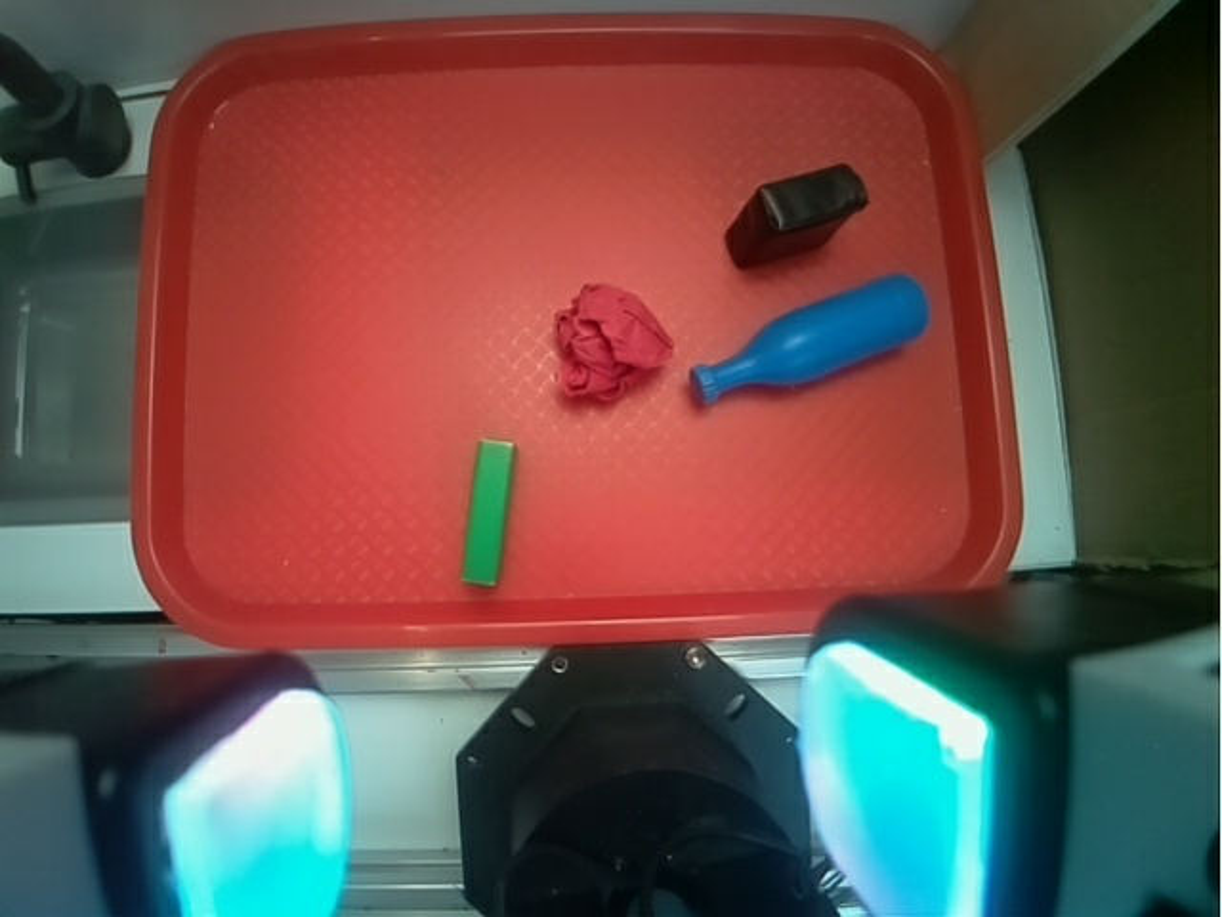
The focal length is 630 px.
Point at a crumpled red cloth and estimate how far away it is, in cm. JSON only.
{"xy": [611, 341], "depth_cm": 25.4}
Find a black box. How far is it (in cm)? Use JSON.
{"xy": [799, 214], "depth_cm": 26.4}
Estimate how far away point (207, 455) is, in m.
0.29
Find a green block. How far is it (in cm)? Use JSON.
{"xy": [487, 509], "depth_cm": 26.7}
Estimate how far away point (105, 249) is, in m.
0.30
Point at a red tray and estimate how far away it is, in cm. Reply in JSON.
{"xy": [189, 289], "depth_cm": 29.4}
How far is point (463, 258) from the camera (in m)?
0.30
